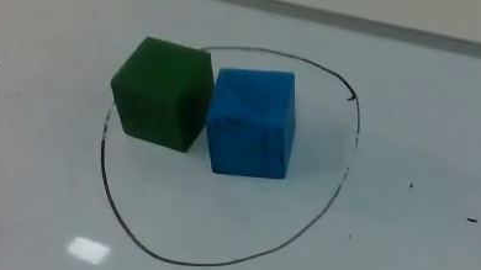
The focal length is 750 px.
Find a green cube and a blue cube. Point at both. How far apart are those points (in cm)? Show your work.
Green cube: pixel (162, 88), depth ≈ 47.0 cm
Blue cube: pixel (252, 105), depth ≈ 45.3 cm
Gap across the image ≈ 5.8 cm
Depth gap = 47.0 − 45.3 = 1.7 cm
Straight-line distance = √(gap across the image² + depth gap²) = √(5.8² + 1.7²) = 6.0 cm
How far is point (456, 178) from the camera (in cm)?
47.8
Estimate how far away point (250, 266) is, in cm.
44.3
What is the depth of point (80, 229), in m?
0.47
